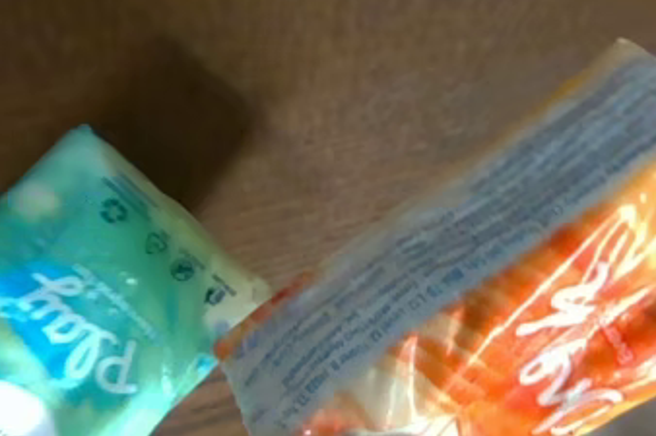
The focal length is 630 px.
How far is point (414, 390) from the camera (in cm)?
7.3
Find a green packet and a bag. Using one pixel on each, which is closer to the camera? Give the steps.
Green packet: at (8, 386), depth ~ 12.4 cm
Bag: at (544, 293), depth ~ 7.4 cm
Compare the depths: 7.4 < 12.4
Answer: bag
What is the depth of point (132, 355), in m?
0.129
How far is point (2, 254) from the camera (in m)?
0.121
